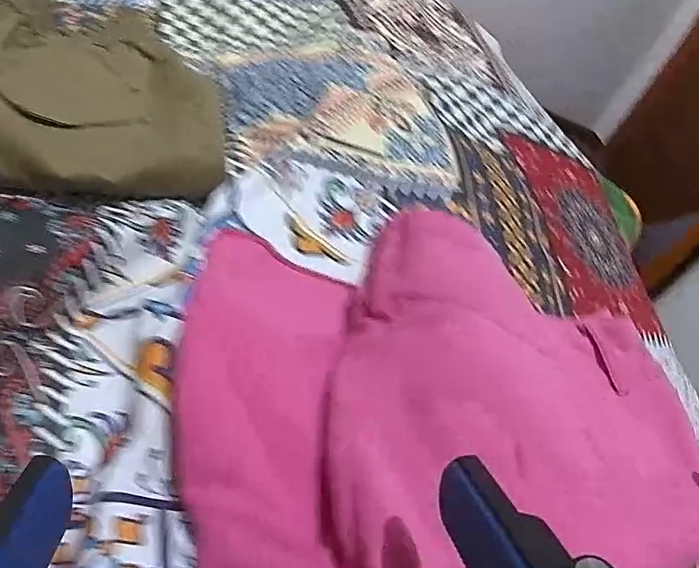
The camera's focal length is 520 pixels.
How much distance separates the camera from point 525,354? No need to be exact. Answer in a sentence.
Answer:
The scene depth at point 525,354 is 20 centimeters.
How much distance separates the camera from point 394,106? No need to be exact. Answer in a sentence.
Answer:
The scene depth at point 394,106 is 37 centimeters.
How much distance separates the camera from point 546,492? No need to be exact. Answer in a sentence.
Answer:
The scene depth at point 546,492 is 18 centimeters.
